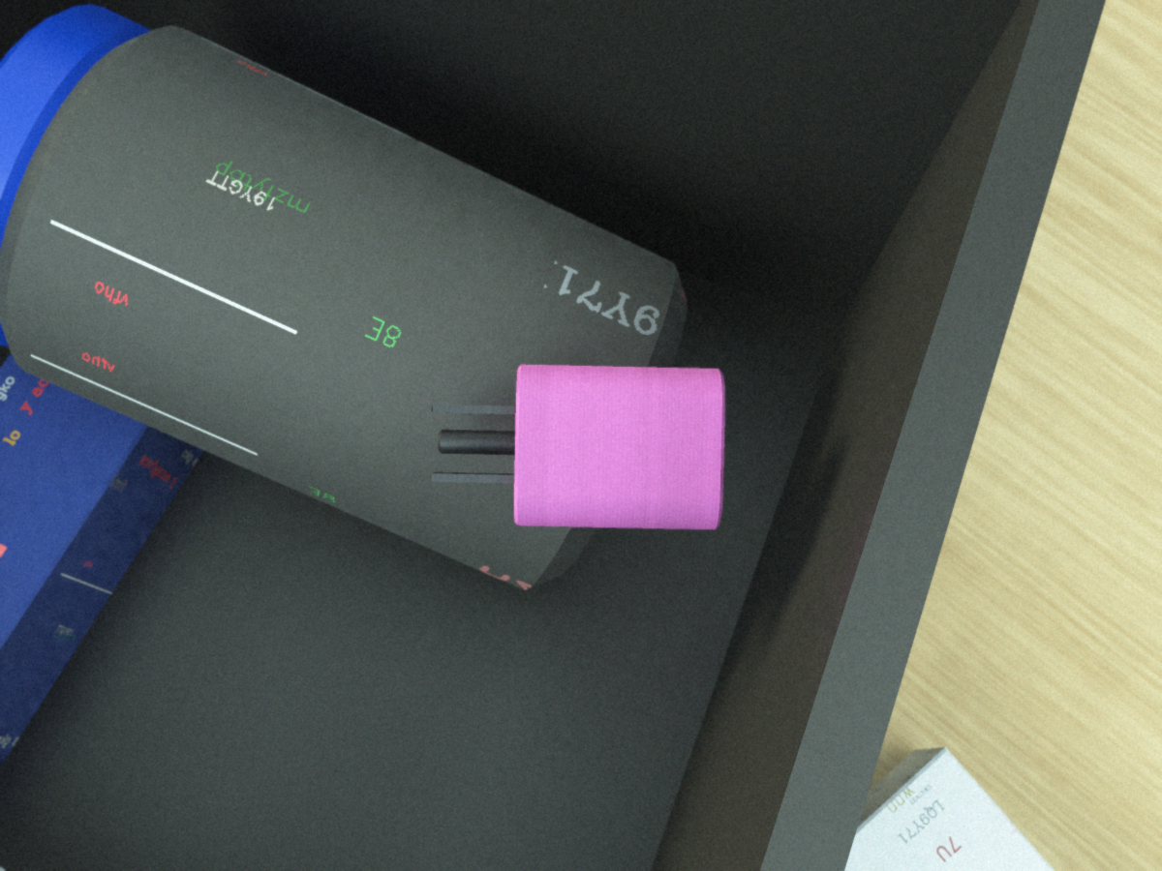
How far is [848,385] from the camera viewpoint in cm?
24.6

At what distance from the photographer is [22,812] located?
0.978 feet

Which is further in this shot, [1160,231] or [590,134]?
[1160,231]

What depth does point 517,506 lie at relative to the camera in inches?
7.73

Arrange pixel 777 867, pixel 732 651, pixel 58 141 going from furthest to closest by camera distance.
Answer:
pixel 732 651, pixel 58 141, pixel 777 867

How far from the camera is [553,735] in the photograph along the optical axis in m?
0.30

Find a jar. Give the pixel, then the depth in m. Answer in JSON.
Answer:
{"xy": [297, 280], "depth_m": 0.223}

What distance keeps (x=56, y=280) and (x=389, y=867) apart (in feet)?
0.56

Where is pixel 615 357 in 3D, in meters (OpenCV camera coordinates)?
(0.007, -0.016, 0.233)

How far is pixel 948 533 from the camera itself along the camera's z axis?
322 millimetres

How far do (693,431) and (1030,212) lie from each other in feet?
0.21

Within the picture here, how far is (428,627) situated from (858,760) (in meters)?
0.19

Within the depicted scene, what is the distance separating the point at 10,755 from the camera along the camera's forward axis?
0.30 metres

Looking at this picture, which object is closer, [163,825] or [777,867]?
[777,867]

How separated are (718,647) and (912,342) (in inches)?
6.11

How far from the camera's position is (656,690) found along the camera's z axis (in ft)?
1.00

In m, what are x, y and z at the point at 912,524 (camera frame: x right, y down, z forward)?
(0.045, 0.012, 0.149)

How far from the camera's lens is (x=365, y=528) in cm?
32.0
